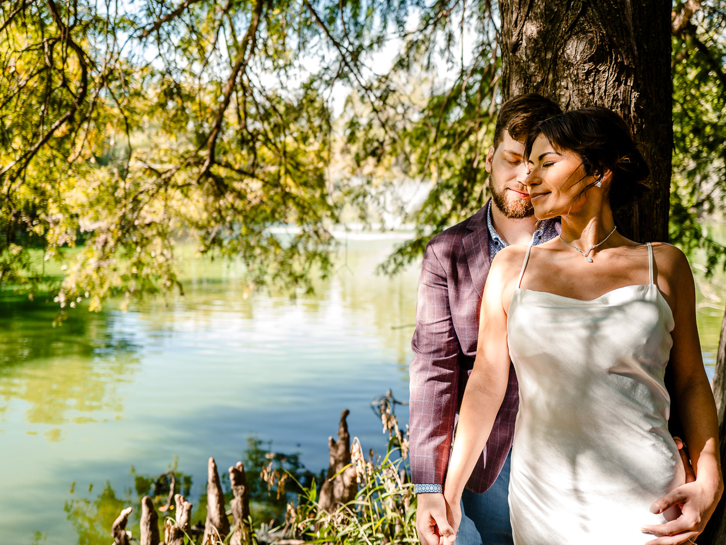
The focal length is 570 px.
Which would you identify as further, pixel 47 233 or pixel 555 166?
pixel 47 233

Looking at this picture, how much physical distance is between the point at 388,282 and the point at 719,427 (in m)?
23.5

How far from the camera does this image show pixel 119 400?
1062cm

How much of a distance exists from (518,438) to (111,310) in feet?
68.7

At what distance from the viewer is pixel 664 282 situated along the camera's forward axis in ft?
4.20

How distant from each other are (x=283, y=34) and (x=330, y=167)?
240 centimetres

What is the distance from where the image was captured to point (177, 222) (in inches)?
288

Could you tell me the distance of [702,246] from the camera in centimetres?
576

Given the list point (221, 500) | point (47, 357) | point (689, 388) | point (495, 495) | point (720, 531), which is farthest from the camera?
point (47, 357)

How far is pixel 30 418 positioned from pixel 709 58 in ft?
35.4

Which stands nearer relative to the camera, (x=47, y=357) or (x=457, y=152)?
(x=457, y=152)

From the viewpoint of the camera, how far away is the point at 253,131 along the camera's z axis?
633cm

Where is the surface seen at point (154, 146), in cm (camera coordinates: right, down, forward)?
(-299, -180, 811)

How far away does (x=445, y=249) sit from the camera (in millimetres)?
1678

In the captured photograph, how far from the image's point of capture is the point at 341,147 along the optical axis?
663cm

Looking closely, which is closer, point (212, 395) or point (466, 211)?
point (466, 211)

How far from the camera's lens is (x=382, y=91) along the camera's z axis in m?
5.66

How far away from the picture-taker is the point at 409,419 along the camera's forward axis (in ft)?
5.21

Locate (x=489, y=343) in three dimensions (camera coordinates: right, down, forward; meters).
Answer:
(0.32, 0.18, 1.43)

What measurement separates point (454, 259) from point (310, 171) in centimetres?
607

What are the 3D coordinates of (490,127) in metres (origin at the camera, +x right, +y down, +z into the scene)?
(1.40, -1.59, 6.22)

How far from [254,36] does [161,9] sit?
752 millimetres

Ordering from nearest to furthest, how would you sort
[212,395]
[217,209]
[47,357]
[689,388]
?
[689,388]
[217,209]
[212,395]
[47,357]
